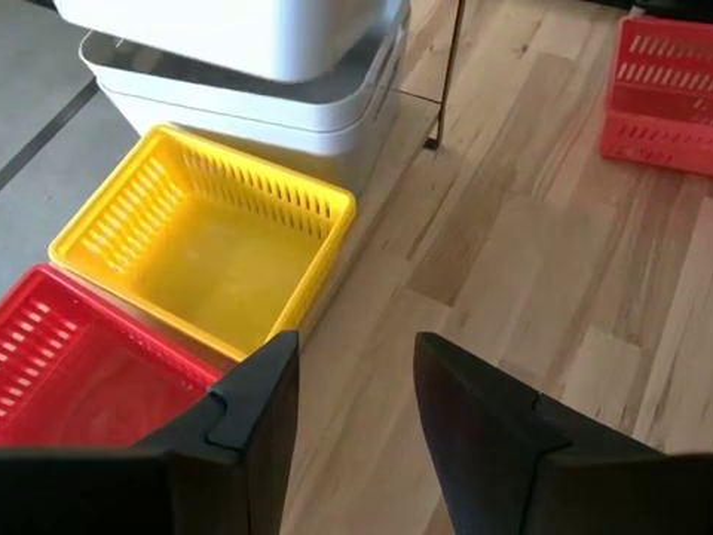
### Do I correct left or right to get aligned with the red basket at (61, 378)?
Left.

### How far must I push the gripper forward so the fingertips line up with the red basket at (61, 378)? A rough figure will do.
20 cm.

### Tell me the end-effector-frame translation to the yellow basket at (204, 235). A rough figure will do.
Left: 11 cm, down: 5 cm, forward: 29 cm.

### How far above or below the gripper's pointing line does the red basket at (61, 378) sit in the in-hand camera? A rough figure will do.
Down: 14 cm.

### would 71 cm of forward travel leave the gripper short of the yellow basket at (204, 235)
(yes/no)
No.

